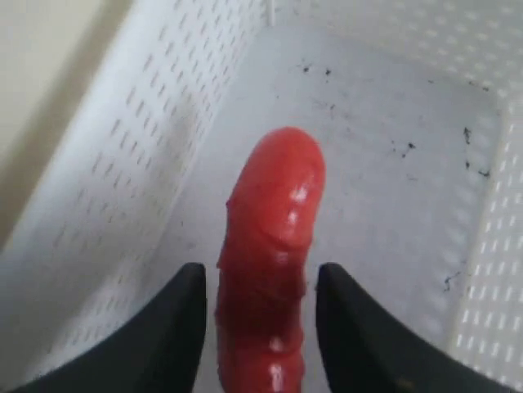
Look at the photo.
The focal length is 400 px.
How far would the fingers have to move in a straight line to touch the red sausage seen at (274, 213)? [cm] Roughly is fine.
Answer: It's 3 cm.
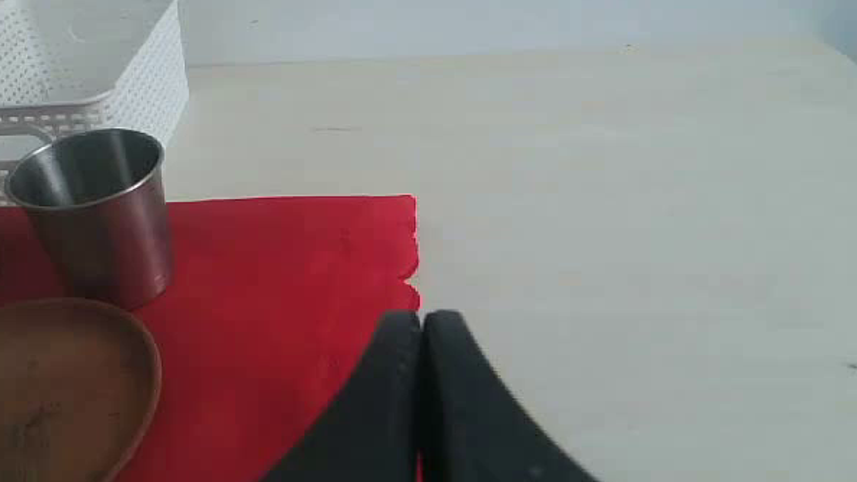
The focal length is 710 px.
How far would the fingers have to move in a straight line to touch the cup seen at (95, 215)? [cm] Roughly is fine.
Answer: It's 28 cm.
